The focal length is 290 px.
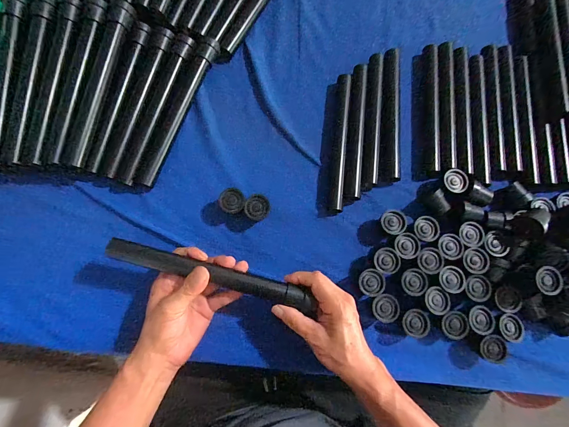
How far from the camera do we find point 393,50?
0.47 m

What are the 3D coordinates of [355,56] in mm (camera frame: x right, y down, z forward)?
(119, -262, 487)

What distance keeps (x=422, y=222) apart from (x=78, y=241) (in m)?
0.48

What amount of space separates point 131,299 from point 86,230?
11.8 centimetres

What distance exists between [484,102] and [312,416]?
52.2 centimetres

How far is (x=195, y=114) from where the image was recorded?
44.5cm

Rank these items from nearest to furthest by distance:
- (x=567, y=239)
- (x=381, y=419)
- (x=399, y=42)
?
(x=381, y=419)
(x=567, y=239)
(x=399, y=42)

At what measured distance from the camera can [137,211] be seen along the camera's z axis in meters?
0.42

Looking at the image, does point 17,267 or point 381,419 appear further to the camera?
point 17,267

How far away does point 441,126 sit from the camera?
1.464ft

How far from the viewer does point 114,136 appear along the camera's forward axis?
42.1 cm

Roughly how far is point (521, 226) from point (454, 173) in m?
0.11

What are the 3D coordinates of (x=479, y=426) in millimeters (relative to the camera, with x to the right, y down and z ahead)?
(685, 750, 1027)

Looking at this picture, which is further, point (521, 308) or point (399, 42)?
point (399, 42)

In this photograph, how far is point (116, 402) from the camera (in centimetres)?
30.9

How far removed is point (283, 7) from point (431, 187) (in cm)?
38.8

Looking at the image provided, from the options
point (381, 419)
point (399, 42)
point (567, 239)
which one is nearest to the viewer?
point (381, 419)

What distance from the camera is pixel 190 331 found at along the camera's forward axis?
0.36 meters

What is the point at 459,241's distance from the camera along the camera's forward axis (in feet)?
1.31

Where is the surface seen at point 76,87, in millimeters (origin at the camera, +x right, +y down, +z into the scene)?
(-288, -174, 405)

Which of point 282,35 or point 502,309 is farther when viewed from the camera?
point 282,35

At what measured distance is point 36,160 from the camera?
0.39 m

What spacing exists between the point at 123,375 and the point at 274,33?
0.53 metres
